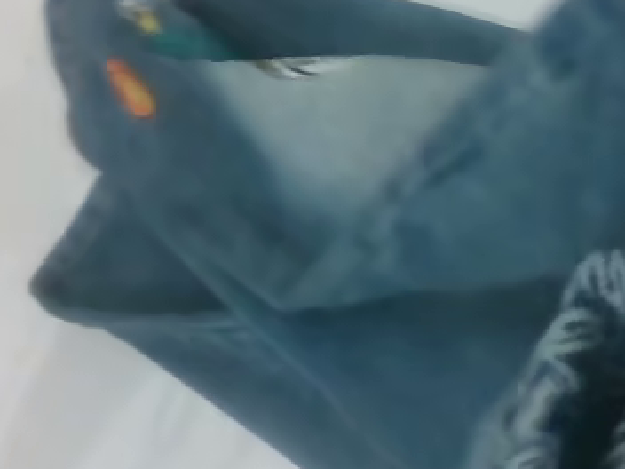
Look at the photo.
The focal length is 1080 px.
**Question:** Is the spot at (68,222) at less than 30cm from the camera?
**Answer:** No

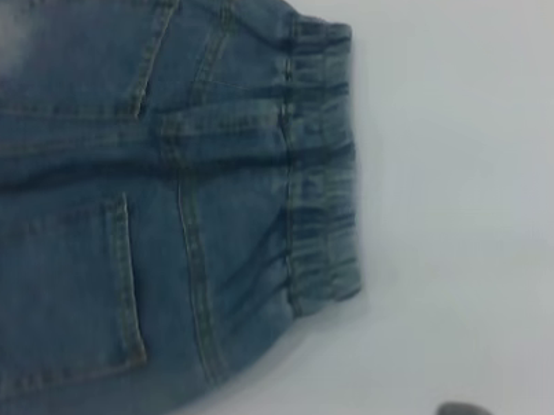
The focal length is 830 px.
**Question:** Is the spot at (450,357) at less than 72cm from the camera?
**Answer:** Yes

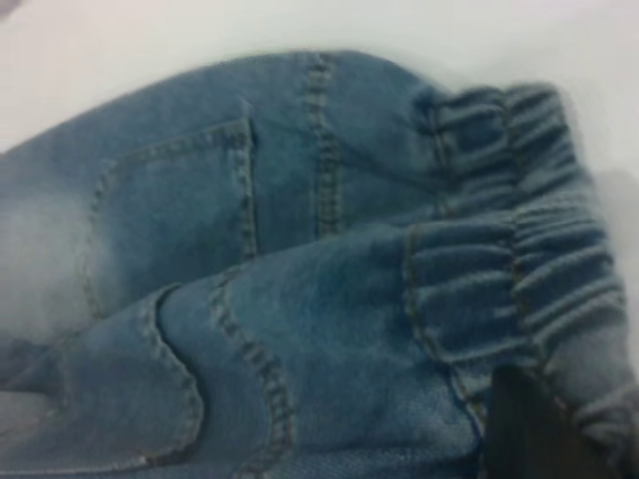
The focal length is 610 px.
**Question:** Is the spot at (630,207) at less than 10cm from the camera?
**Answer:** No

